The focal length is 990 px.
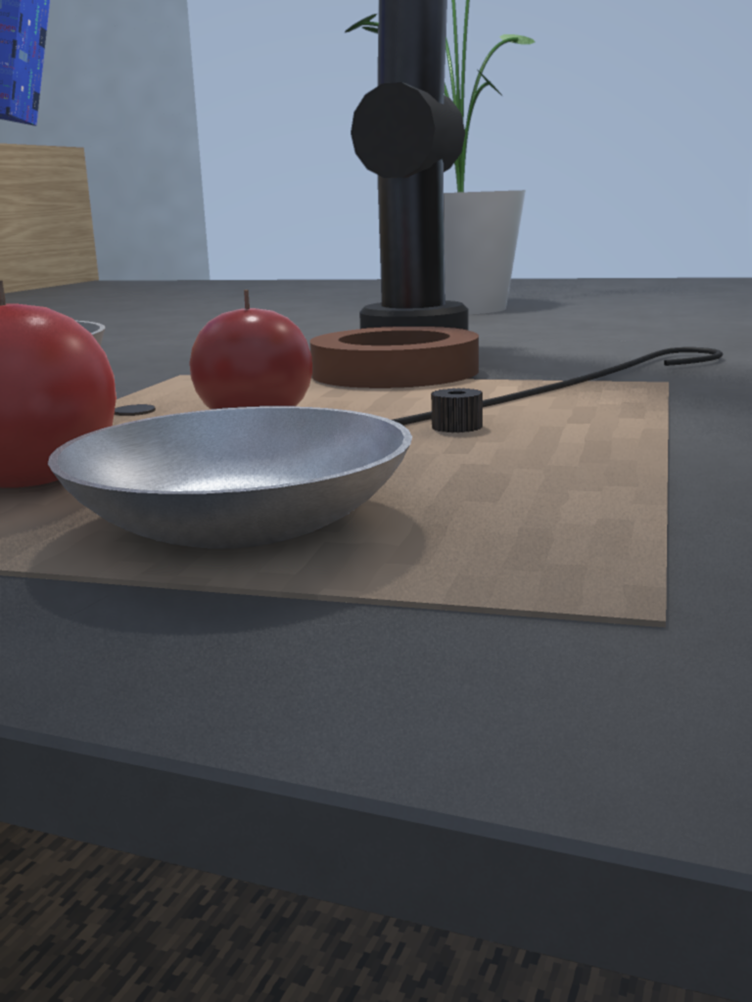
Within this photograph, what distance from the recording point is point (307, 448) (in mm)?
414

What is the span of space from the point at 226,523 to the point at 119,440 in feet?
0.345

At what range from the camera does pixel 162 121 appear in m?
4.905

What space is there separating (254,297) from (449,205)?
38.1cm

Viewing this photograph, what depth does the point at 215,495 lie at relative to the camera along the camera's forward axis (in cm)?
30.4

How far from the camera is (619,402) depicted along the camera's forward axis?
55.9 cm

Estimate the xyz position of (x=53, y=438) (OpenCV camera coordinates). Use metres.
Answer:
(-0.131, -0.025, 0.402)

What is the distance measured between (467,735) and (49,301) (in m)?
1.227

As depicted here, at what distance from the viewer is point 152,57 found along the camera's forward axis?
4.789 m

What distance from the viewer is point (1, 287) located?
41.5cm

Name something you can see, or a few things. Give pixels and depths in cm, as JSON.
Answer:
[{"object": "gear", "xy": [456, 410], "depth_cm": 49.8}, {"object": "bowl", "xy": [232, 464], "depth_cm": 41.5}]

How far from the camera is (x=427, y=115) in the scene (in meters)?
0.702

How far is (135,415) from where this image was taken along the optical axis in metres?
0.571

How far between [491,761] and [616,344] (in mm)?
614

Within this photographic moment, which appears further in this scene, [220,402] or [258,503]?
[220,402]

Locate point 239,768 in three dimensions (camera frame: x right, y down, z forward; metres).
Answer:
(-0.030, 0.058, 0.215)

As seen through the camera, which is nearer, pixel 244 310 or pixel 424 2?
pixel 244 310

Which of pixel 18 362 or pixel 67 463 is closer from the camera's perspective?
pixel 67 463
